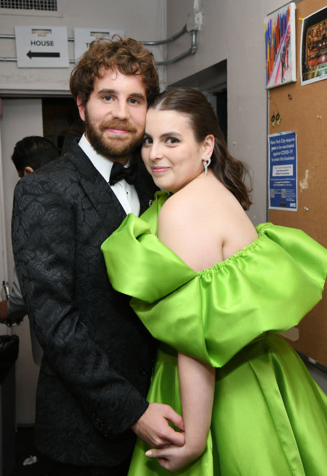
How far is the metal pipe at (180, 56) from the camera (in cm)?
260.0
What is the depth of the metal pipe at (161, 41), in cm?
289.5
